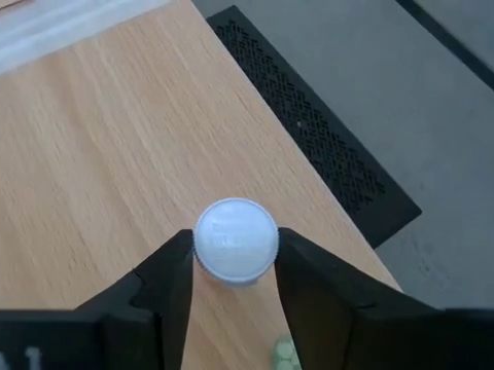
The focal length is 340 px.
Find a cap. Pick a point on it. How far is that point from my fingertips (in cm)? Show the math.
Where the fingertips would meet: at (236, 243), depth ≈ 10.9 cm
Cap: at (236, 230), depth ≈ 10.2 cm
Ahead = object depth − fingertip depth = 10.2 − 10.9 = -0.7 cm
Right of the fingertips ≈ -0.1 cm
Down from the fingertips ≈ -0.5 cm
Straight-line distance = √(ahead² + right² + down²) = √((-0.7)² + (-0.1)² + (-0.5)²) = 0.9 cm
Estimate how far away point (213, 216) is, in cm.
10.4
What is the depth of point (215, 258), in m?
0.099
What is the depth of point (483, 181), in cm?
120.9
